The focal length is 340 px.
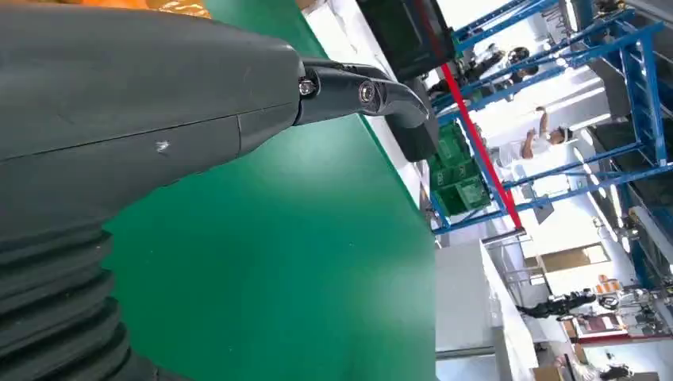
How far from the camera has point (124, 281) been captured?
26.3 centimetres

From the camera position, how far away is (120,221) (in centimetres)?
27.5
